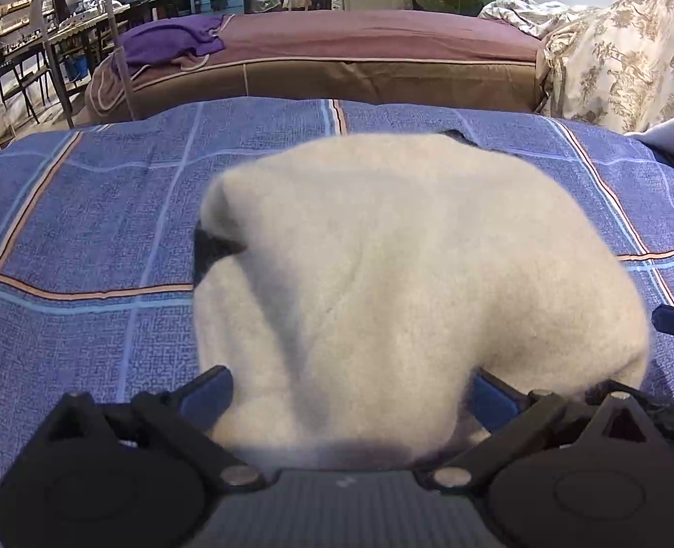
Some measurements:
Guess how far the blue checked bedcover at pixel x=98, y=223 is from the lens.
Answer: 277 millimeters
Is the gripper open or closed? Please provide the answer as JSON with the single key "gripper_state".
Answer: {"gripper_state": "open"}
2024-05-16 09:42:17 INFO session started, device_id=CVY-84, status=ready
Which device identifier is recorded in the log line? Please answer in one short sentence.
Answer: The recorded device identifier is CVY-84.
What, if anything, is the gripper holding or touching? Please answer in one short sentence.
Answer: The gripper's fingers appear to be touching a soft, cream-coloured piece of fabric.
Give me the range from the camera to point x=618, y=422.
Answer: 75 millimeters
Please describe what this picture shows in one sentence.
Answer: The picture shows a gripper's two fingers at a bulky, cream-coloured piece of soft fabric lying on a blue checked cloth, with a reddish-brown covered surface and a purple cloth behind it.
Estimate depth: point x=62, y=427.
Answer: 69 millimeters
